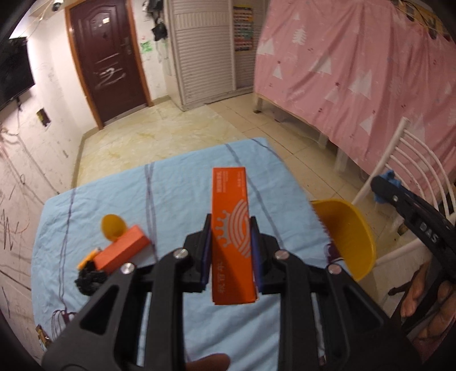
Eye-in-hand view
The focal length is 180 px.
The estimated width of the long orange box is 0.023 m.
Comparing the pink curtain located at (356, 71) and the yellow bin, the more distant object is the pink curtain.
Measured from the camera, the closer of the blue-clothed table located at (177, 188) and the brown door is the blue-clothed table.
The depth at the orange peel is 0.207 m.
